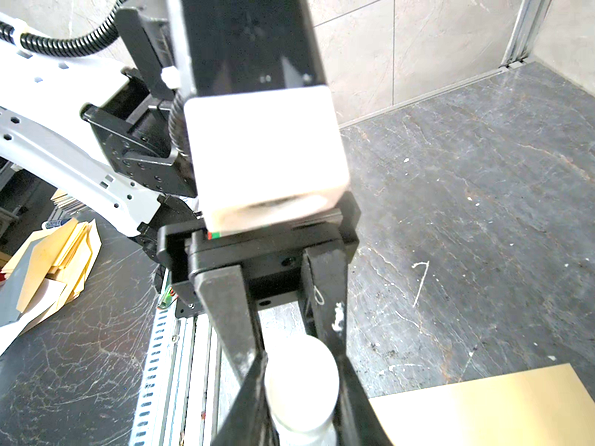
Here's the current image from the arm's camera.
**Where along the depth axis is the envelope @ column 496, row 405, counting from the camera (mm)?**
approx. 260 mm

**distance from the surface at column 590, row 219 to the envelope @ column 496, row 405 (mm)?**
approx. 269 mm

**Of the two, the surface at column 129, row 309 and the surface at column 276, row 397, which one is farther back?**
the surface at column 129, row 309

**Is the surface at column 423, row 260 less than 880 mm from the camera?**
yes

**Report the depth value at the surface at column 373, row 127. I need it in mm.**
approx. 554 mm

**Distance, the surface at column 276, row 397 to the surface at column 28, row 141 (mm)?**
approx. 361 mm

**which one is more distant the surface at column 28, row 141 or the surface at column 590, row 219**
the surface at column 590, row 219

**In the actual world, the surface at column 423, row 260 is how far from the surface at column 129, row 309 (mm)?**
approx. 526 mm

